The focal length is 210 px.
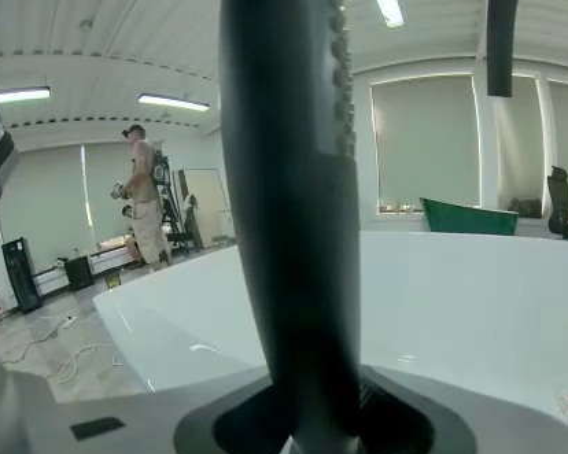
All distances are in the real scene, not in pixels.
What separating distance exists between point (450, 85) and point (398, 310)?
3.935m

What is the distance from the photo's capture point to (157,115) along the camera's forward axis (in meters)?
4.447

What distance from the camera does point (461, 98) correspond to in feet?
7.775

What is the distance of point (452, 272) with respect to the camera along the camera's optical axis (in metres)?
0.559

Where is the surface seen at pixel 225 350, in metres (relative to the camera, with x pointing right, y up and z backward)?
(-0.179, -0.344, -0.525)

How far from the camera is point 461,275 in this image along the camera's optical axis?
1.761 feet

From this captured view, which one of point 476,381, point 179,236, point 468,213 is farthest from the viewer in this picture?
point 179,236

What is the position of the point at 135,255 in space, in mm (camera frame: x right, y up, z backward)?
(-3223, -510, -4079)

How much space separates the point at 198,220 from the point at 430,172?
16.310 feet

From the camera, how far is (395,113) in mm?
3082

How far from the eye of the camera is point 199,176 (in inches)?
207.52

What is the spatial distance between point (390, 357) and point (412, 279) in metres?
0.335

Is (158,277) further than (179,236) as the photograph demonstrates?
No

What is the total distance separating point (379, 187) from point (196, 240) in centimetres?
416.0

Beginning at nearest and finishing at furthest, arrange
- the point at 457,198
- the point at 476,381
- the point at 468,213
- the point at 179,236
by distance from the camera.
the point at 476,381 < the point at 468,213 < the point at 457,198 < the point at 179,236

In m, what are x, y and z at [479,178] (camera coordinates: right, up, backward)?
(3.030, 0.912, -2.398)

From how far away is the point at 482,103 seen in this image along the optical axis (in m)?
2.128

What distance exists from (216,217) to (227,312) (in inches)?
196.35

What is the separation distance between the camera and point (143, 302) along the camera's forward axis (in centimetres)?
46.8

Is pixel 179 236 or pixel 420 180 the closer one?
pixel 420 180

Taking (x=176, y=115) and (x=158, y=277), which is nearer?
(x=158, y=277)

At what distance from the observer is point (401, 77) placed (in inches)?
112.50

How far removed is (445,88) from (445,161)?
126.8 centimetres
